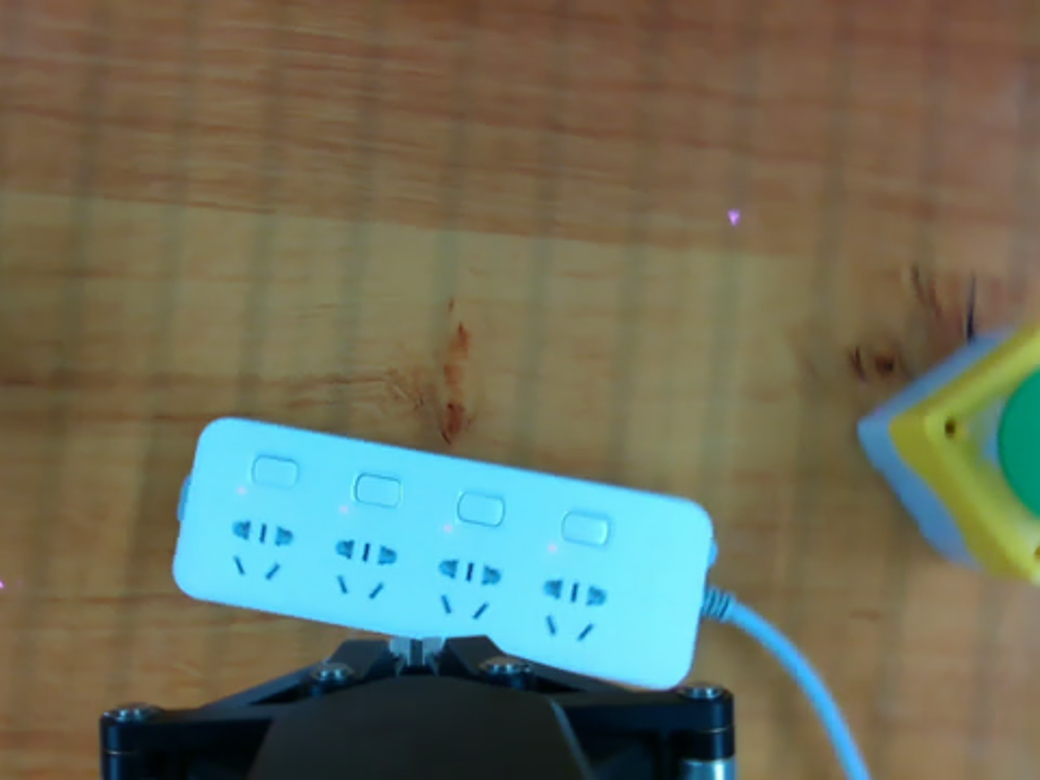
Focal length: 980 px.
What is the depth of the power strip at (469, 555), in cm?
38.8
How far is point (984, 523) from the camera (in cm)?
34.5
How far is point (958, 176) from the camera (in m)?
0.415
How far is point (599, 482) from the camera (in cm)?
39.0
